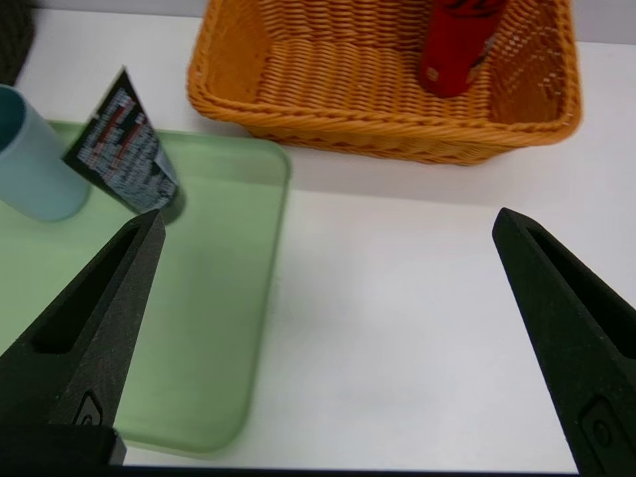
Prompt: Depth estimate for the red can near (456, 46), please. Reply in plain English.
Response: 0.360 meters from the camera.

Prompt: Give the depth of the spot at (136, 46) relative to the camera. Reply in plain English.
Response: The camera is 0.462 meters from the spot at (136, 46).

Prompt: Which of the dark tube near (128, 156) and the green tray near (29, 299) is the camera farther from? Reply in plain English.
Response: the green tray

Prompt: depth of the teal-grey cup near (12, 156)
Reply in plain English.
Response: Close to 0.284 meters.

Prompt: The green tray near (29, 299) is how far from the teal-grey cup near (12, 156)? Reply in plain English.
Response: I get 0.130 meters.

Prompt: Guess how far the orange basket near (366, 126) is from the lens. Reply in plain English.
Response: It's 0.316 meters away.

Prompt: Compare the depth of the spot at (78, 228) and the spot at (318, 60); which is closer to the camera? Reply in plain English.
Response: The spot at (78, 228), it seems.

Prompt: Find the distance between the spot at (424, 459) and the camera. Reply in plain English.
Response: I'd say 0.307 meters.

